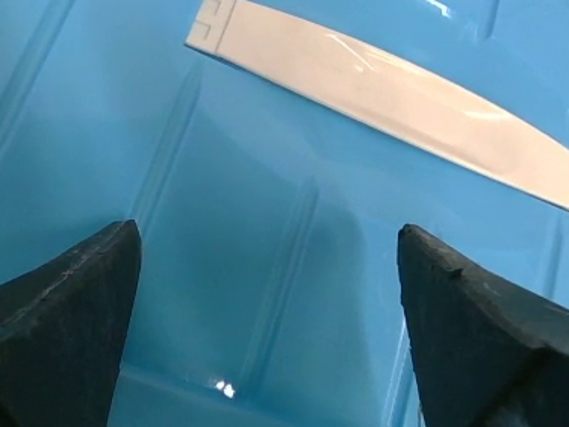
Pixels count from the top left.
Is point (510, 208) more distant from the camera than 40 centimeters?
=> No.
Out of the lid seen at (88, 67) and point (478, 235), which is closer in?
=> lid seen at (88, 67)
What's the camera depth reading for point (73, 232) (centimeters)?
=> 14.7
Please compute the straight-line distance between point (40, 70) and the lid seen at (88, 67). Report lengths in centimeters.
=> 1.2
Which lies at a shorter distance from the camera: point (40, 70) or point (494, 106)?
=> point (40, 70)
